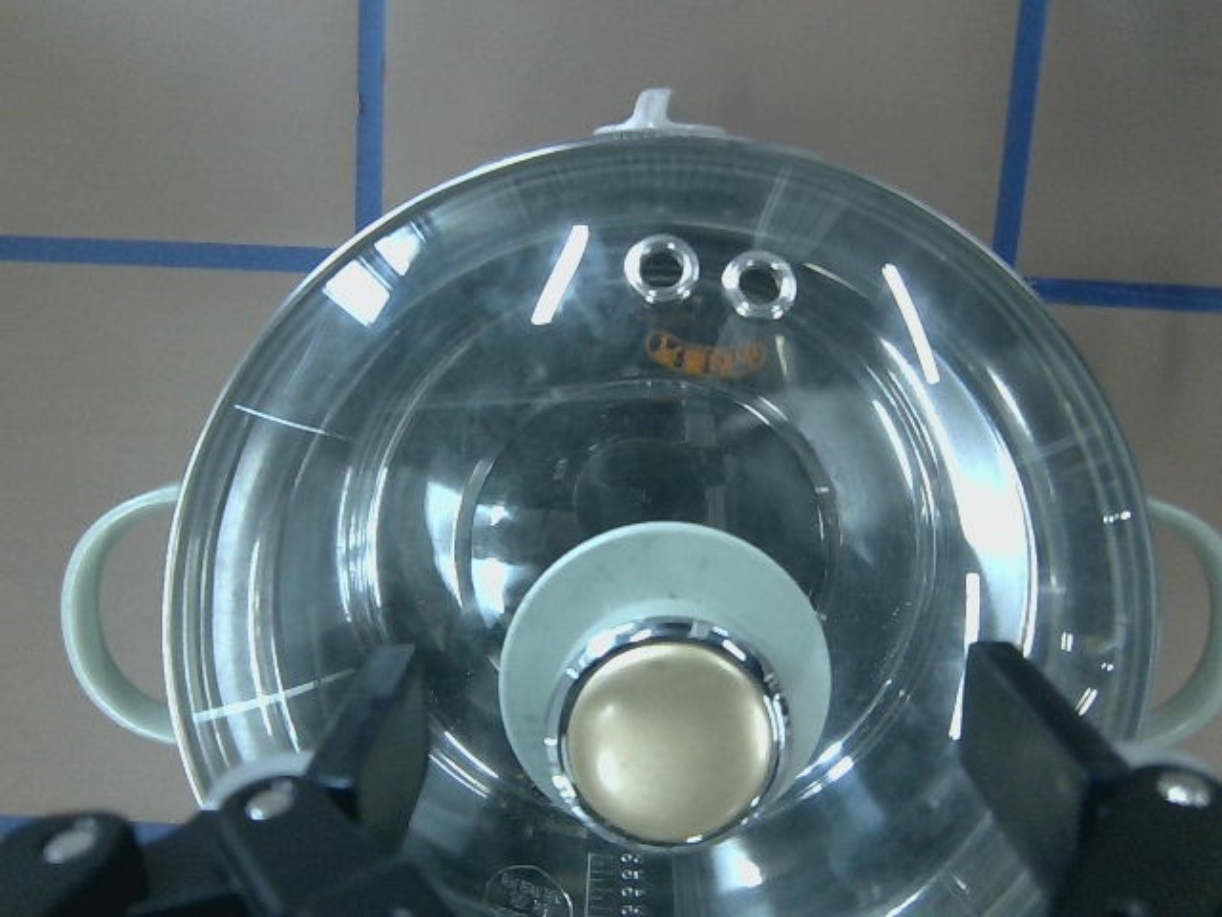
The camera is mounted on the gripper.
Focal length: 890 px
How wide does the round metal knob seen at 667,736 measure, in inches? ~1.2 inches.
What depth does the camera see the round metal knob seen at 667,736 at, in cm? ~13.0 centimeters.
